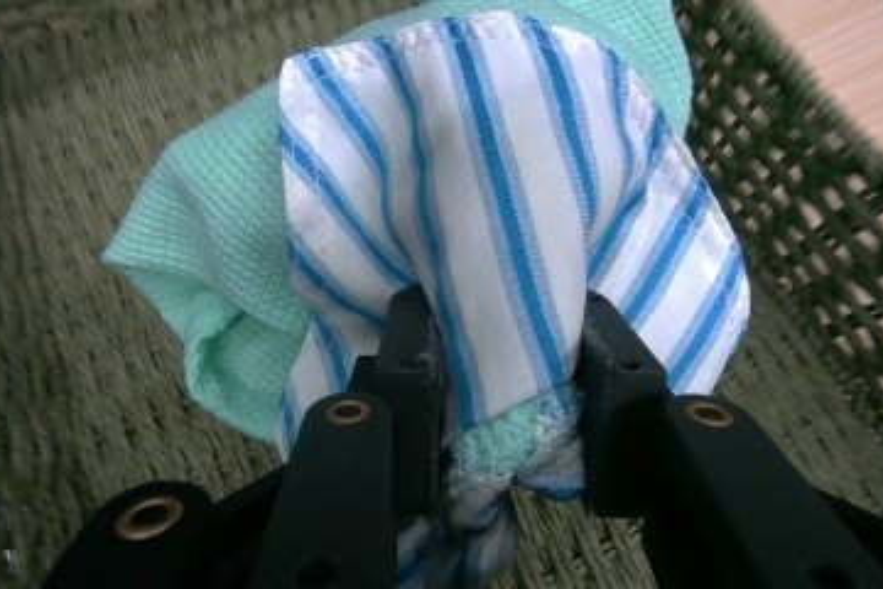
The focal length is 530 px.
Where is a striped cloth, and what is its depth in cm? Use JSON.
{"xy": [494, 180], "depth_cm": 8.3}
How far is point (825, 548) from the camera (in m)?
0.049
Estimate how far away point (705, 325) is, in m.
0.103
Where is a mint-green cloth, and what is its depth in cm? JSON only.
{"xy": [197, 249], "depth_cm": 12.0}
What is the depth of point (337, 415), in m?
0.072
